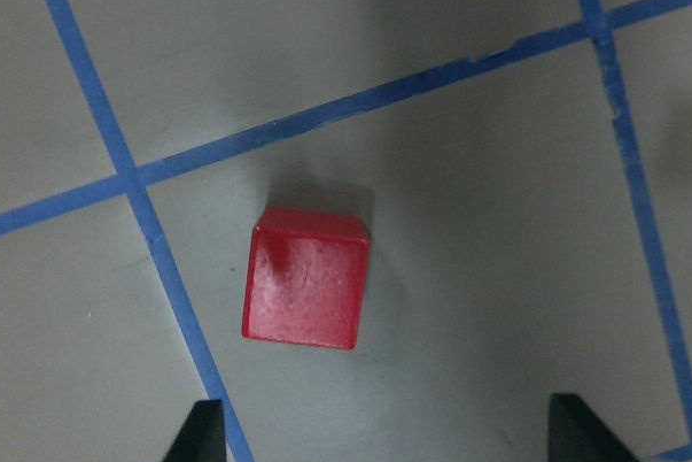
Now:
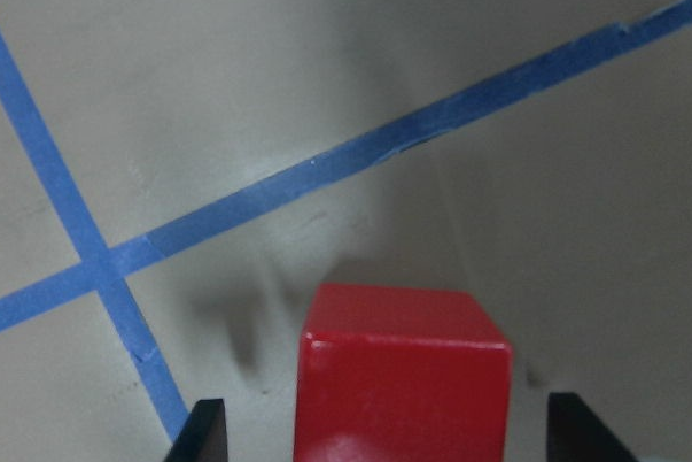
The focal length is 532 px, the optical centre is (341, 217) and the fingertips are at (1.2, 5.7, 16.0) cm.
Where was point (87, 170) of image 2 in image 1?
[126, 114]
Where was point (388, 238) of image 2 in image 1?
[317, 176]
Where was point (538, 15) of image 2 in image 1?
[422, 49]
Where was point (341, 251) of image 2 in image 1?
[287, 182]
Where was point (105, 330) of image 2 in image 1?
[129, 220]
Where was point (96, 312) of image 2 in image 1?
[125, 208]
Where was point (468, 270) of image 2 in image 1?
[361, 201]
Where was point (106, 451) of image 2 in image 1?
[123, 301]
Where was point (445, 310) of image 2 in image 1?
[340, 223]
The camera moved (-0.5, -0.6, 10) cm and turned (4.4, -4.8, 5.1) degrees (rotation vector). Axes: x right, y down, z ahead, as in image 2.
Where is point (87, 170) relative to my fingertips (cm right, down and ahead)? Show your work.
Match in image 1: (126, 114)
Lens distortion: small
Corrected for the turn = (126, 114) rotated by (-4.4, 4.8, -5.1) degrees = (172, 175)
Parallax in x = 172 - 87 = 85 px
Pixels from centre = 172 - 341 = -169 px
Depth = (focal length · move right - pixels from centre · move ahead) / parallax = (532 · (-0.5) - (-169) · 10) / 85 = (-266 - (-1690)) / 85 = 1424 / 85 = 16.8 cm
Right of the camera = (x - centre x) · depth / focal length = (87 - 341) · 16.8 / 532 = -8.0 cm
Down from the camera = (y - centre y) · depth / focal length = (170 - 217) · 16.8 / 532 = -1.5 cm
From the fingertips = (right, down, depth) - fingertips = (-8.0, -1.5, 16.8) - (1.2, 5.7, 16.0) = (-9.2, -7.2, 0.8) cm
Is that point where the fingertips would close? no
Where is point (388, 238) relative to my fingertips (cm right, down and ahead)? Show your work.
Match in image 1: (317, 176)
Lens distortion: small
Corrected for the turn = (317, 176) rotated by (-4.4, 4.8, -5.1) degrees = (360, 217)
Parallax in x = 360 - 388 = -28 px
Pixels from centre = 360 - 341 = 19 px
Depth = (focal length · move right - pixels from centre · move ahead) / parallax = (532 · (-0.5) - 19 · 10) / (-28) = (-266 - 190) / (-28) = -456 / (-28) = 16.3 cm
Right of the camera = (x - centre x) · depth / focal length = (388 - 341) · 16.3 / 532 = 1.4 cm
Down from the camera = (y - centre y) · depth / focal length = (238 - 217) · 16.3 / 532 = 0.6 cm
From the fingertips = (right, down, depth) - fingertips = (1.4, 0.6, 16.3) - (1.2, 5.7, 16.0) = (0.2, -5.1, 0.3) cm
Is that point where the fingertips would close? no
